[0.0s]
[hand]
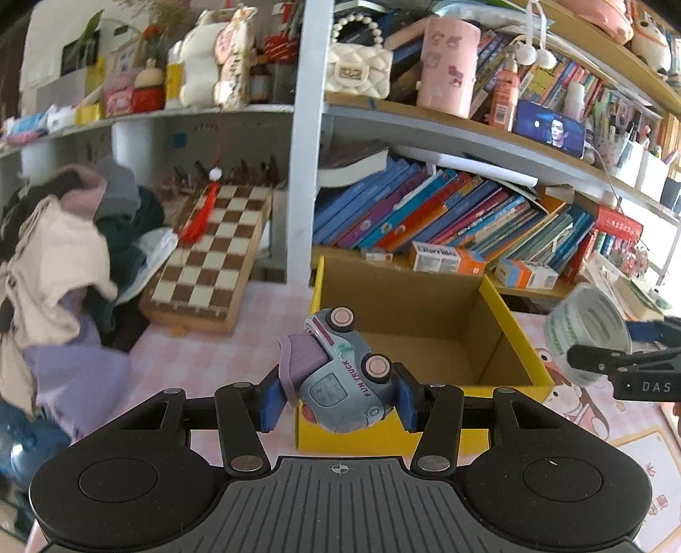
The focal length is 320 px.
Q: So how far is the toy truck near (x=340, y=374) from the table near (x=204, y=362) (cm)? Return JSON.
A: {"estimate_cm": 31.2}
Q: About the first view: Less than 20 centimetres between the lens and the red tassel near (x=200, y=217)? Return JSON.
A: {"estimate": false}
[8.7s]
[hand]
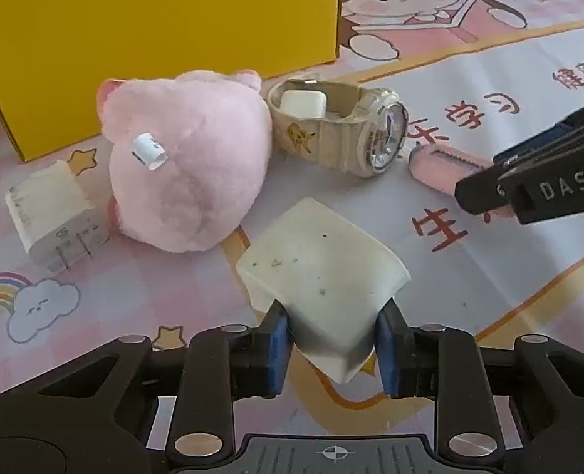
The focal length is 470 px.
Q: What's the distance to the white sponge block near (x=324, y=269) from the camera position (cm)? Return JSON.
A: {"estimate_cm": 14.2}
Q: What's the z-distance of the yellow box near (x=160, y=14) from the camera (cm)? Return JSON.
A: {"estimate_cm": 24.1}
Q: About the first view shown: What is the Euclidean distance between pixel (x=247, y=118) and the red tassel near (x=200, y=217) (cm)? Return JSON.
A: {"estimate_cm": 36.0}
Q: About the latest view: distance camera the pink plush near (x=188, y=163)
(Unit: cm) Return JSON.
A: {"estimate_cm": 17.6}
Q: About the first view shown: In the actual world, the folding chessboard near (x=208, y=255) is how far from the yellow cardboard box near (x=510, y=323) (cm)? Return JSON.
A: {"estimate_cm": 42.0}
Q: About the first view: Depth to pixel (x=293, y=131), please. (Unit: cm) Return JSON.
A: {"estimate_cm": 42.2}
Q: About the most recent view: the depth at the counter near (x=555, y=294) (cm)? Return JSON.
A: {"estimate_cm": 19.8}
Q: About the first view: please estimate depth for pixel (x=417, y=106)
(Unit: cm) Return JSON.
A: {"estimate_cm": 42.2}
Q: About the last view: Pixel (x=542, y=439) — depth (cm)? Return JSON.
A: {"estimate_cm": 5.8}
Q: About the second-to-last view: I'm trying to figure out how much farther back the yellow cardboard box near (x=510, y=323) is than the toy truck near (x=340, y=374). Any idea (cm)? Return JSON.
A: {"estimate_cm": 20.8}
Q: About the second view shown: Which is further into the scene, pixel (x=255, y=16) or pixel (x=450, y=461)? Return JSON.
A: {"estimate": "pixel (x=255, y=16)"}
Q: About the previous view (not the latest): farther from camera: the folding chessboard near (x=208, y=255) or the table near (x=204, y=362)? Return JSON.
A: {"estimate": "folding chessboard"}
